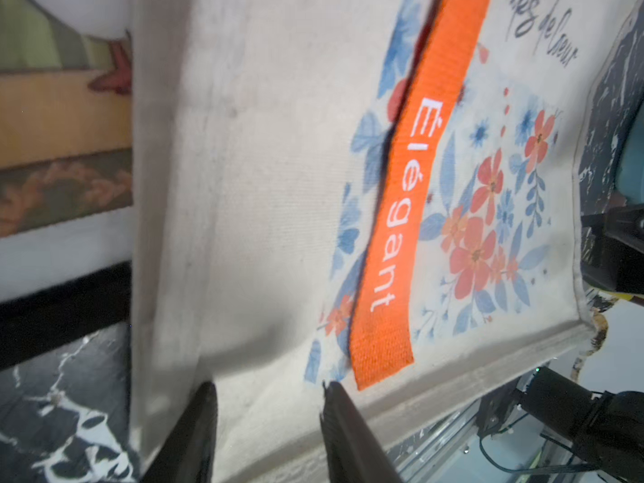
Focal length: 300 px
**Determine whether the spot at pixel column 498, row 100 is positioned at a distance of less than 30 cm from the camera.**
Yes.

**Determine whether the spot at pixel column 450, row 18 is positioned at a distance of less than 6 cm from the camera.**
No.

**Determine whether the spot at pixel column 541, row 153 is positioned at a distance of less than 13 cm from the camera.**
No.

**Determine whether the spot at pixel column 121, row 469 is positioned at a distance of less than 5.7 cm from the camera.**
No.

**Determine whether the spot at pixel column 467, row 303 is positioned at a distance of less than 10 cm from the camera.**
No.

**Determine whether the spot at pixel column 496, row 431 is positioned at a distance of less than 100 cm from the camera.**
Yes.

